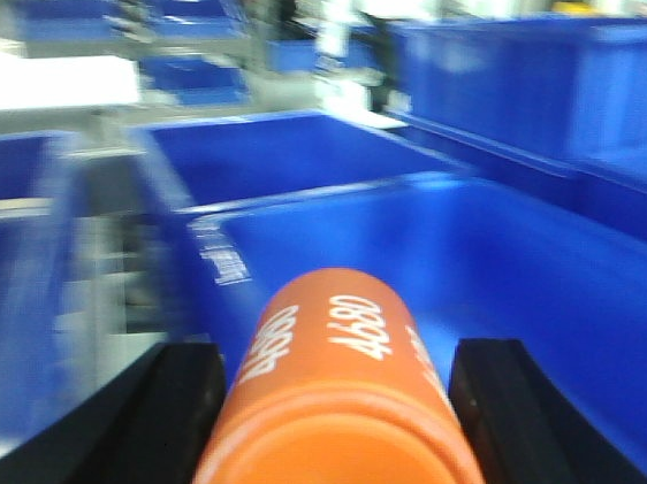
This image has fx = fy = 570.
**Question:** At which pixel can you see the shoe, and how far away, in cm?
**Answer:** can't see any shoe

**Question:** Where in the image can you see the orange cylinder?
**Answer:** (x=333, y=424)

